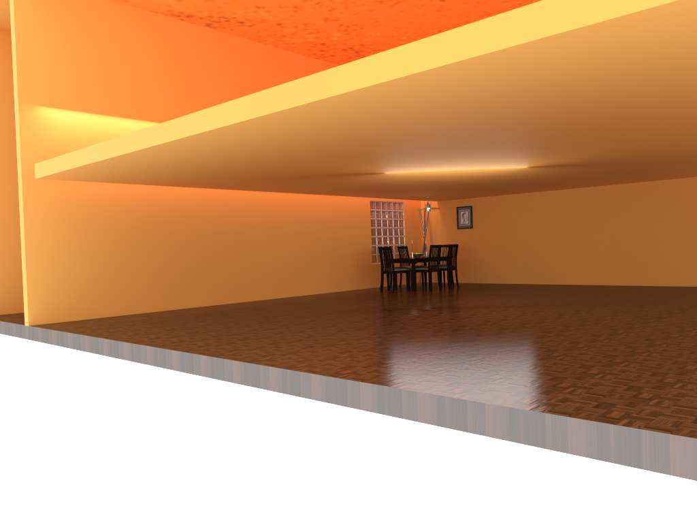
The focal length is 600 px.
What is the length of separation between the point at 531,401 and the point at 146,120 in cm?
704

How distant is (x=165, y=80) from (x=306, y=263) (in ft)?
12.4

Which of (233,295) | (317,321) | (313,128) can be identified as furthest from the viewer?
(233,295)

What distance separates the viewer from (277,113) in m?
4.04

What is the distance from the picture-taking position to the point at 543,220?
1114cm

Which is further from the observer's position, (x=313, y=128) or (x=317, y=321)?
(x=317, y=321)

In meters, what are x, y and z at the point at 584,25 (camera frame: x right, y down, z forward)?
(1.02, -1.02, 2.60)

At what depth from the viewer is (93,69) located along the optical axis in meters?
7.84

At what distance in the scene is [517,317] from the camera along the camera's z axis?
6373 millimetres

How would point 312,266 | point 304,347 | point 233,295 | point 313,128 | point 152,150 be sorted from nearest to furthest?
1. point 313,128
2. point 304,347
3. point 152,150
4. point 233,295
5. point 312,266

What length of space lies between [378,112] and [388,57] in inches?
31.6

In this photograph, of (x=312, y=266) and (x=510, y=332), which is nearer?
(x=510, y=332)

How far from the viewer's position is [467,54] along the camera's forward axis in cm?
300

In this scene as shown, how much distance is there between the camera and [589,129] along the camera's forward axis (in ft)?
16.6

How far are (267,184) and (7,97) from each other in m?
4.21

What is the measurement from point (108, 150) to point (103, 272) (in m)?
2.72

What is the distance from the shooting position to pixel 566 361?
13.1ft

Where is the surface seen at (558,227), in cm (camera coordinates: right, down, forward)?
(381, -62, 1096)

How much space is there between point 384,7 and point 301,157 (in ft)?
12.3

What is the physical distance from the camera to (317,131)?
4726mm

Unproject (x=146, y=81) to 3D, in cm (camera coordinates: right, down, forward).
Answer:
(-280, -250, 838)

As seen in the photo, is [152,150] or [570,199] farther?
[570,199]

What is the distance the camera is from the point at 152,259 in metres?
8.41
